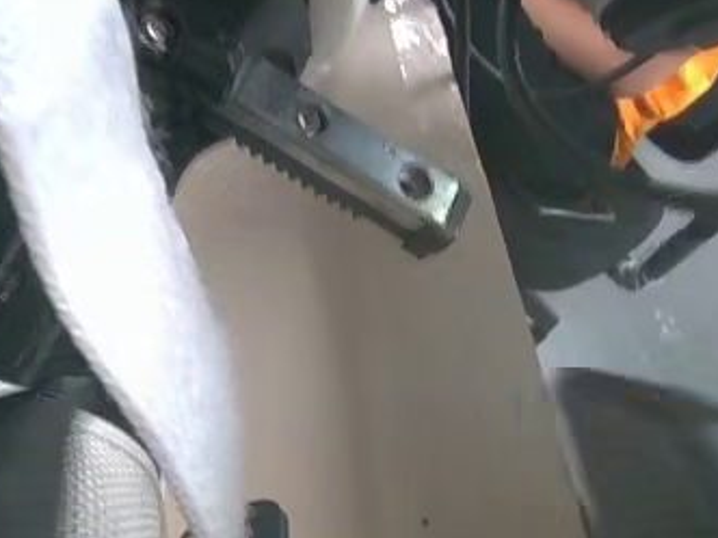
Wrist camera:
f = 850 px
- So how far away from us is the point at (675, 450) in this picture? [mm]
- Depth: 80 mm.
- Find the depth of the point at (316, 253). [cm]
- It's roughly 23.0 cm from the lens.
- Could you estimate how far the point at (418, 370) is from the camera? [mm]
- About 221 mm from the camera.
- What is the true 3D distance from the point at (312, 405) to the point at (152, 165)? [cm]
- Roughly 10.9 cm.
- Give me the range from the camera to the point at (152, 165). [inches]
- About 3.7 in.
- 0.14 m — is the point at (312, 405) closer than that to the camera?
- no
